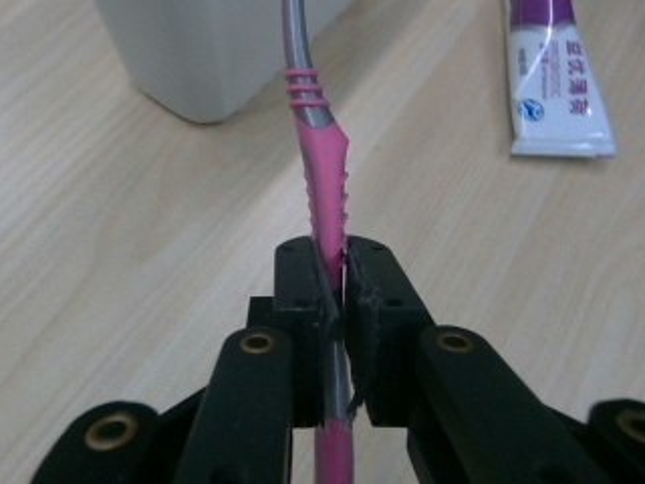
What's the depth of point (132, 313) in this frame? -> approximately 0.174 meters
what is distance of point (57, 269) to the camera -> approximately 0.179 meters
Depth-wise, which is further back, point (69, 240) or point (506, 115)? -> point (506, 115)
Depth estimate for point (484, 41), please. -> approximately 0.253 meters
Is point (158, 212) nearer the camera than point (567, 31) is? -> yes
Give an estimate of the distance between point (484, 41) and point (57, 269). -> approximately 0.251 meters
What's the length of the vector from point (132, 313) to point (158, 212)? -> approximately 0.047 meters
